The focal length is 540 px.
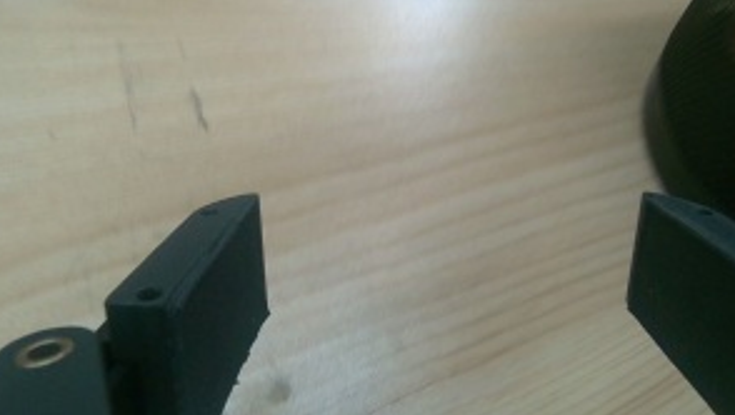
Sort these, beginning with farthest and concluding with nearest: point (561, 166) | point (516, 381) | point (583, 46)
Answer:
point (583, 46) > point (561, 166) > point (516, 381)

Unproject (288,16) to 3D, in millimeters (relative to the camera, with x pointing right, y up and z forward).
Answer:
(-33, 80, 227)

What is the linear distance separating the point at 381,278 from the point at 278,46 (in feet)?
0.35

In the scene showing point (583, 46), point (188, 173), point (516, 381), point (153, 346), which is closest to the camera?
point (153, 346)

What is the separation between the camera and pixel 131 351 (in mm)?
68

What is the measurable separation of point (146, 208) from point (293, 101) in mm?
65

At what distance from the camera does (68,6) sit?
211 mm

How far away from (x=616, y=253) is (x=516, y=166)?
0.05 meters

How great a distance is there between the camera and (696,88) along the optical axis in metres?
0.20

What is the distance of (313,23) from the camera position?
0.23 meters

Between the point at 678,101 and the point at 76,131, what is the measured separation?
0.22 metres

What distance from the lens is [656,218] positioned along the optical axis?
93 millimetres

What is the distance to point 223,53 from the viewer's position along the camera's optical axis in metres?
0.21

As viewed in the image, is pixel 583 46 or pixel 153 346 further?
pixel 583 46

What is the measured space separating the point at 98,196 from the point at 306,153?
0.07 metres

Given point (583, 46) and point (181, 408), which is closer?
point (181, 408)

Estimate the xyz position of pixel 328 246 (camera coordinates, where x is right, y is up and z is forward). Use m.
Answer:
(-0.012, -0.012, 0.171)

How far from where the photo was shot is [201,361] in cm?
7.5

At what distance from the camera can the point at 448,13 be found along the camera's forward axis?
0.24m

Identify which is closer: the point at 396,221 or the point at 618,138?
the point at 396,221

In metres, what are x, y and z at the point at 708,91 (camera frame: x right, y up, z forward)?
(0.128, 0.043, 0.195)

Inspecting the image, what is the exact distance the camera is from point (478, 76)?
0.737ft

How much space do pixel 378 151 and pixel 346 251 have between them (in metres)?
0.04
